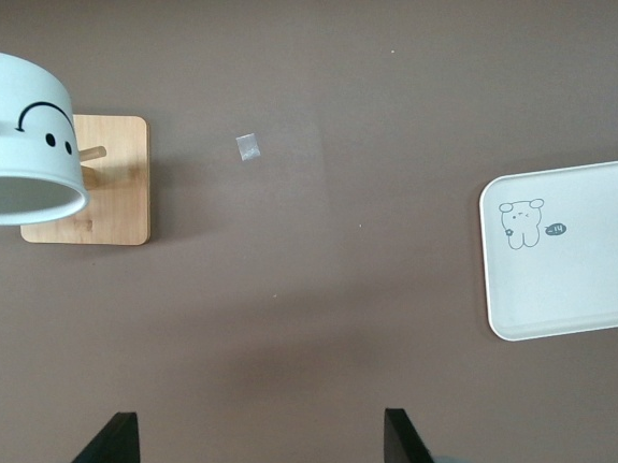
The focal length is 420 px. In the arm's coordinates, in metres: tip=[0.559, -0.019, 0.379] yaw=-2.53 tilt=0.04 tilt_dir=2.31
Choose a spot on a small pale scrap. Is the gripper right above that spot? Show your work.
Small pale scrap: pixel (248, 147)
Where the gripper would land: (281, 272)
Gap right in the image ≈ -0.038 m
Gap up in the image ≈ 0.161 m
Image right, in the arm's axes = (cos(yaw), sin(yaw)) = (cos(-2.53), sin(-2.53)) = (-0.819, -0.574)
Image up, in the arm's axes = (-sin(yaw), cos(yaw)) = (0.574, -0.819)
Move = gap right · image right + gap up · image up = -0.038 · (-0.819, -0.574) + 0.161 · (0.574, -0.819) = (0.124, -0.110) m
Target = tip + move = (0.559, -0.019) + (0.124, -0.110) = (0.683, -0.129) m
Length of the move = √(0.124² + (-0.110)²) = 0.166 m
Lined up (within 0.02 m)? 0.166 ≥ 0.02, so no
